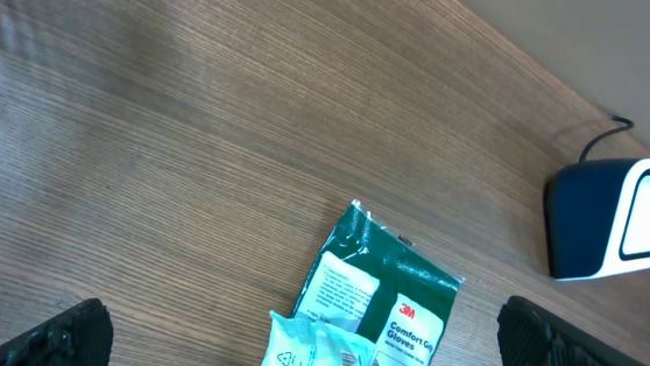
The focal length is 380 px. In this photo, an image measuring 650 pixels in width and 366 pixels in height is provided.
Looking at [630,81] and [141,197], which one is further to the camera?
[630,81]

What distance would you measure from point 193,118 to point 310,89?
0.097 m

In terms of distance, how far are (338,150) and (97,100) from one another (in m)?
0.178

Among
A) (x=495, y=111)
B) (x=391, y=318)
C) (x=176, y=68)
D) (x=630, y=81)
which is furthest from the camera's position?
(x=630, y=81)

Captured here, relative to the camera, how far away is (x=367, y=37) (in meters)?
0.340

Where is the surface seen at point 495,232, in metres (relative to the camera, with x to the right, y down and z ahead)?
(0.165, 0.048, 0.375)

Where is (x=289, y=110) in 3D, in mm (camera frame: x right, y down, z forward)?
(-28, -57, 299)

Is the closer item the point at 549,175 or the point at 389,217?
the point at 389,217

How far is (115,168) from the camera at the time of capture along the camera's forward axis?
0.791ft

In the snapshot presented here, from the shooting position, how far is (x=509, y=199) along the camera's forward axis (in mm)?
388

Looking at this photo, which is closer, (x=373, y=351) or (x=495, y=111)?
(x=373, y=351)

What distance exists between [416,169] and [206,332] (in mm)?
218

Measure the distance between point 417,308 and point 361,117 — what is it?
0.165m

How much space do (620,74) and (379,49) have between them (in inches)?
11.05

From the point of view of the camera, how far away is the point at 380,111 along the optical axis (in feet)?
1.101

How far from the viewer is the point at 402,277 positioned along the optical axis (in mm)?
311

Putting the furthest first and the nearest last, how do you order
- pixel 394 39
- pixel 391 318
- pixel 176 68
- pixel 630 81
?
1. pixel 630 81
2. pixel 394 39
3. pixel 391 318
4. pixel 176 68

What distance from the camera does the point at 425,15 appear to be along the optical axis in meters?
0.373

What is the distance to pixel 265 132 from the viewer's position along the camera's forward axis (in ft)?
0.944

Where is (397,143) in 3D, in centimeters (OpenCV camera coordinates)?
(6.4, -3.4, 33.8)

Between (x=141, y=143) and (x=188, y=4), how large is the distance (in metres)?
0.112

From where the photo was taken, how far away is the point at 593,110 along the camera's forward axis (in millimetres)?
467

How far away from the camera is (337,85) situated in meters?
0.320
